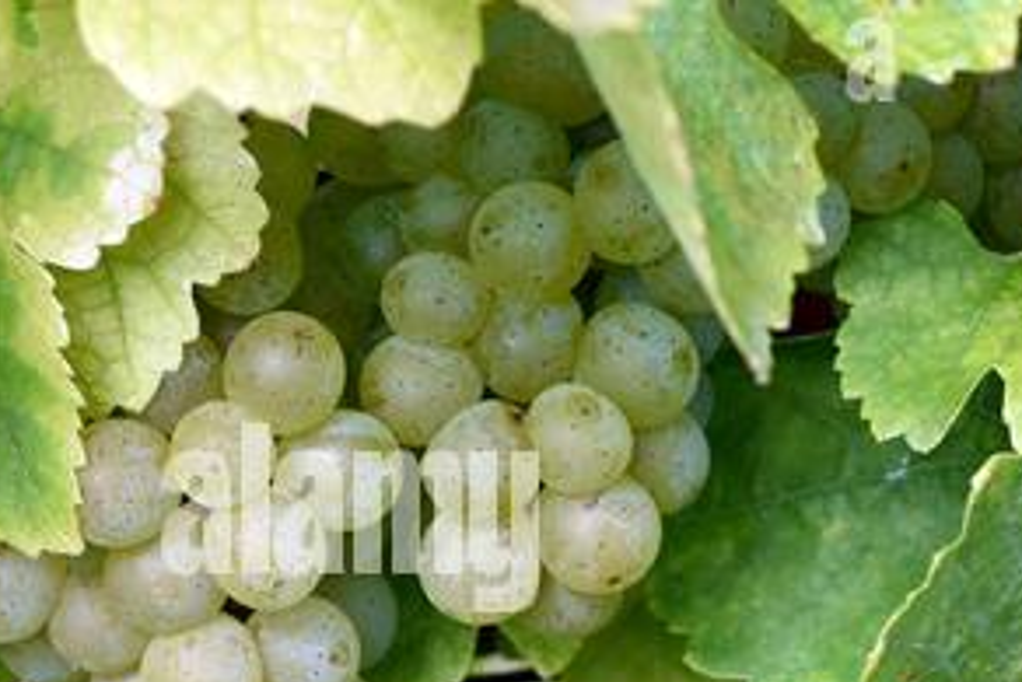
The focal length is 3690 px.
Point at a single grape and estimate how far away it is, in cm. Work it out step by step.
Pixel: (124, 484)
Opposite edges: (120, 547), (127, 421)
Span in the image = sqrt((127 - 120)^2 + (547 - 421)^2) = 126 px
Real span ≈ 1.4 cm
Depth = focal length * real span / span in the image = 3690 * 1.4 / 126 = 41.0 cm
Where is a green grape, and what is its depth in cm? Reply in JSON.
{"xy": [204, 680], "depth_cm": 41.0}
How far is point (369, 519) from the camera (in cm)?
40.4
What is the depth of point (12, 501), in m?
0.398
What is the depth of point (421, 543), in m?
0.412
